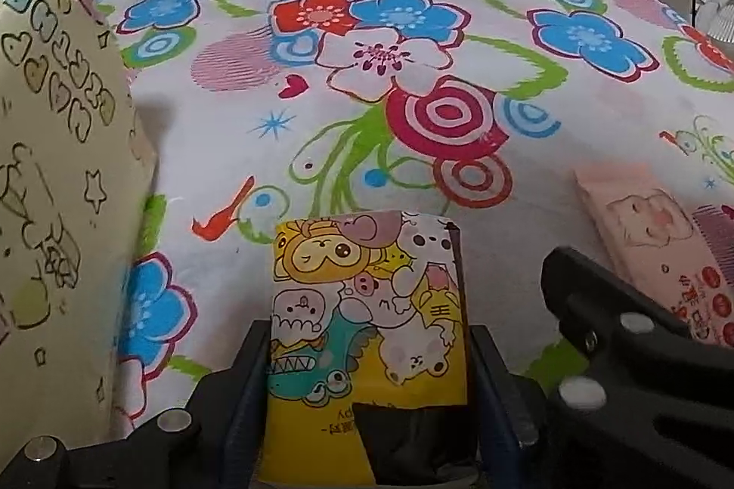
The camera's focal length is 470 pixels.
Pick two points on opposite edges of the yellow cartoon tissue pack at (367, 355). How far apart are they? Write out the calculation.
Real size ≈ 4.4 cm
Endpoints: (270, 355), (466, 355)
Size in the image = 466 − 270 = 196 px
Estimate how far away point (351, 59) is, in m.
0.23
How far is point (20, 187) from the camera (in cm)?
8.3
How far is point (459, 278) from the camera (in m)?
0.11
